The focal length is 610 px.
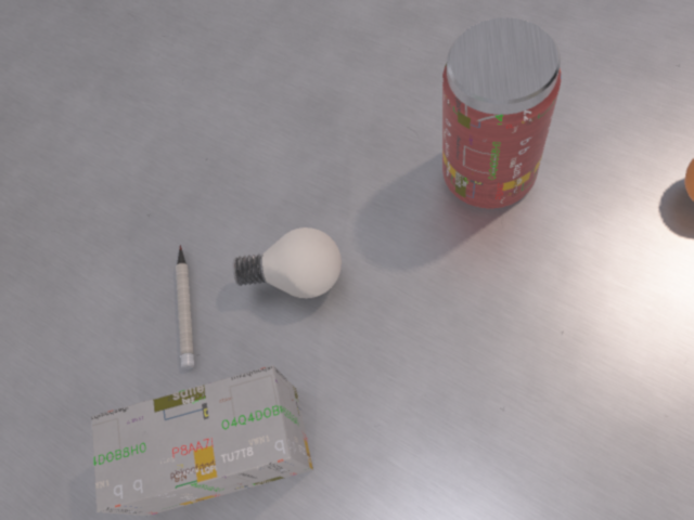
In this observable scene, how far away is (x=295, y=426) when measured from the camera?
17.78 inches

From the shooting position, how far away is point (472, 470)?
46.0cm

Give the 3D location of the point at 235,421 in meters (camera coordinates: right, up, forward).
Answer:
(-0.076, -0.111, 0.419)

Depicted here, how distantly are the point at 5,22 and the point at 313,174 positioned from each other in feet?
1.500

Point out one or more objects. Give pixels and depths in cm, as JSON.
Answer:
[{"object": "pen", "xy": [184, 312], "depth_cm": 53.6}, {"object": "box", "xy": [198, 443], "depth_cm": 41.7}, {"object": "bulb", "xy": [294, 264], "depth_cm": 48.9}, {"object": "jar", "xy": [498, 109], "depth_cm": 42.2}]

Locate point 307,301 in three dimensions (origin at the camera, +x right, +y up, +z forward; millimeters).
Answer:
(-34, -36, 535)

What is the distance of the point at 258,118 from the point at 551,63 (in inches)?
12.10

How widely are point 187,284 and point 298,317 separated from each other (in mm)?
107

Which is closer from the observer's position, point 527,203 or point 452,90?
point 452,90

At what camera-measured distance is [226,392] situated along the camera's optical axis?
429 millimetres

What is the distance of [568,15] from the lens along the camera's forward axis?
0.623m

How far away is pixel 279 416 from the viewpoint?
1.367 ft

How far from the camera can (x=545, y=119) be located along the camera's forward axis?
44.6 cm

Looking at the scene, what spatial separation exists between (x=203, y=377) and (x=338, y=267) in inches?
5.86

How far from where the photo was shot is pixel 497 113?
425mm

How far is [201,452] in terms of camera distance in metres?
0.414

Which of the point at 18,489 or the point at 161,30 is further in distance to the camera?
the point at 161,30
